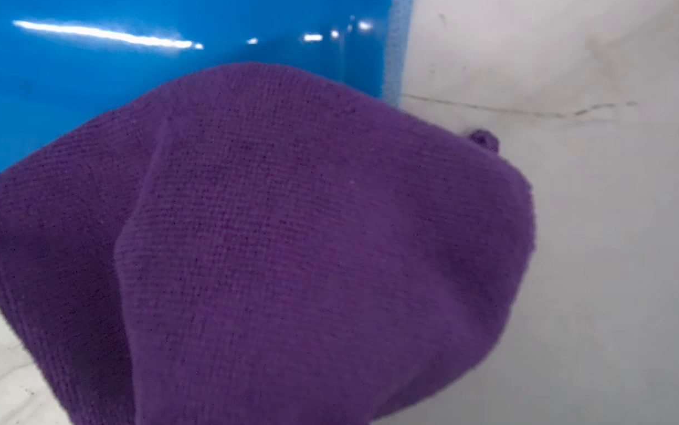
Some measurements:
If I'm looking through this camera, how far away is the surface at (504, 357)?
A) 4.8 inches
B) 8.1 inches
A
Report the depth value at the surface at (662, 115).
A) 4.7 inches
B) 3.2 inches
A
Please tell me the depth of the surface at (641, 279) as seen from the camera.
A) 26.6 inches
B) 14.9 inches
C) 4.7 inches
D) 8.4 inches
C
Tell me the distance from the viewpoint to the surface at (670, 355).
A) 8.6 inches
B) 2.6 inches
C) 4.7 inches
D) 1.4 inches
C
